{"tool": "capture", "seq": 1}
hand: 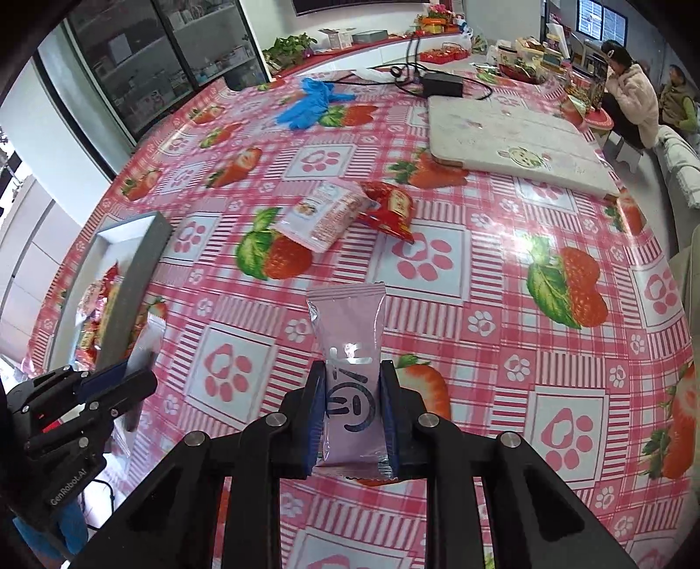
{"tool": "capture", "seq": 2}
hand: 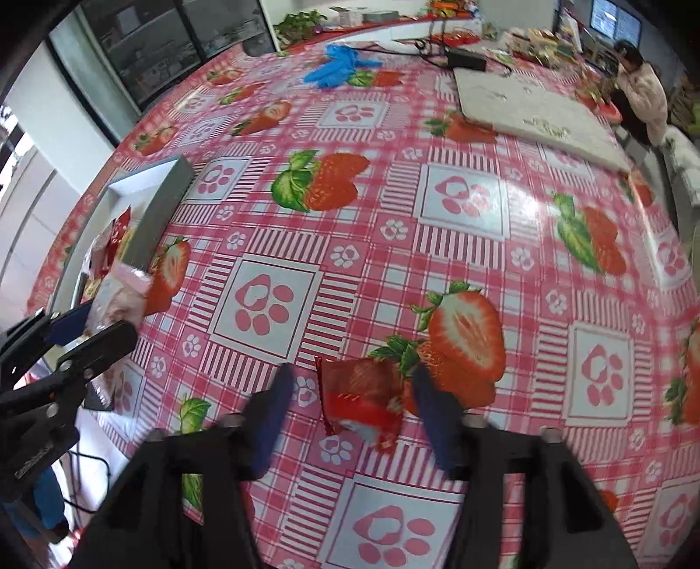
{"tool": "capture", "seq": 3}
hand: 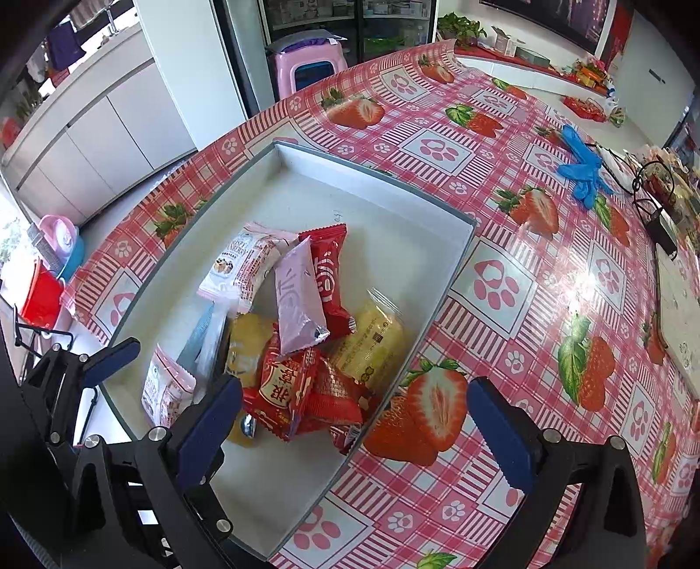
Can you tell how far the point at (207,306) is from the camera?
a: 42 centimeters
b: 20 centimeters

b

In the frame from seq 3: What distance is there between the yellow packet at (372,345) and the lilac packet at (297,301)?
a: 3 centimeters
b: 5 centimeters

b

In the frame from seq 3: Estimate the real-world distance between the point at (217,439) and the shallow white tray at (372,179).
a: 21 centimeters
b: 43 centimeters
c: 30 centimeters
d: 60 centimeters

a

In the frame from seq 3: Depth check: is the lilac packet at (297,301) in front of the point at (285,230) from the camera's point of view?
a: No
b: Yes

b

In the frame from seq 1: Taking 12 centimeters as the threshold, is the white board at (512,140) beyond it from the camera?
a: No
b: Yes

b

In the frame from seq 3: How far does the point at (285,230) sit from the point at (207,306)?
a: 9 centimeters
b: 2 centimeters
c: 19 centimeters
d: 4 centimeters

a

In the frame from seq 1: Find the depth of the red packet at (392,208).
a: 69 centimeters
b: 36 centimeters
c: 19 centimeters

c

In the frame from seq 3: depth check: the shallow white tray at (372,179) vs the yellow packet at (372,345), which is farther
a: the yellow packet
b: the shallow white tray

b

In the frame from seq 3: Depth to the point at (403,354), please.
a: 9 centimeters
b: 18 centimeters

b

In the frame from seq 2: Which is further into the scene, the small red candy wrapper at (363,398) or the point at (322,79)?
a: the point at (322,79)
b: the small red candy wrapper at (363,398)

a

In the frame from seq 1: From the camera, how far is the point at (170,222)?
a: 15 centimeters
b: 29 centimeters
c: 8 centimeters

b

